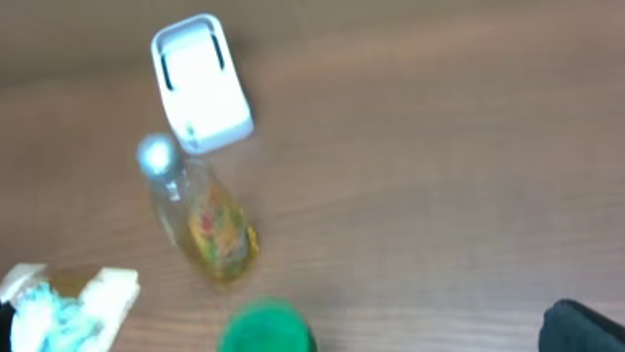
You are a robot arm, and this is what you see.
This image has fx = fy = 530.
more distant of pixel (570,131) / pixel (20,170) = pixel (20,170)
pixel (54,88) depth value (centimeters) = 78.5
pixel (253,145) distance to camera (centimeters) = 59.6
pixel (585,80) distance to camera (centimeters) = 52.7
viewer distance to pixel (485,157) (centimeters) = 50.3
pixel (432,113) depth (from camera) (centimeters) = 55.5
